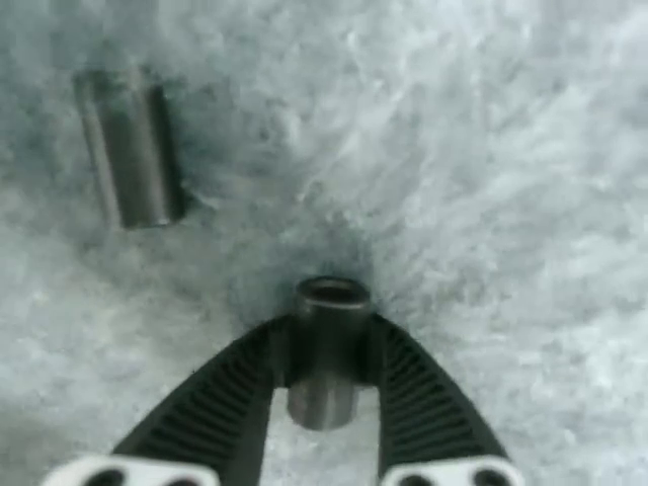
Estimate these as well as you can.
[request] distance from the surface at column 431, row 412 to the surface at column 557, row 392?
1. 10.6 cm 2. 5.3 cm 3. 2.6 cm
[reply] 2
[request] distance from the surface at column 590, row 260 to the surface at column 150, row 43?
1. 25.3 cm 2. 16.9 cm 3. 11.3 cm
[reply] 3
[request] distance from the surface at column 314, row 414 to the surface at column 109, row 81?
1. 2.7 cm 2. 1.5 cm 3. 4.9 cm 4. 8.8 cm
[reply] 4
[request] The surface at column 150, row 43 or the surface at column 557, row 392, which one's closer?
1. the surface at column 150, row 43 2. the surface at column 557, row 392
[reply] 1
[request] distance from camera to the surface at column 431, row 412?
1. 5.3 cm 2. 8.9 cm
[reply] 2
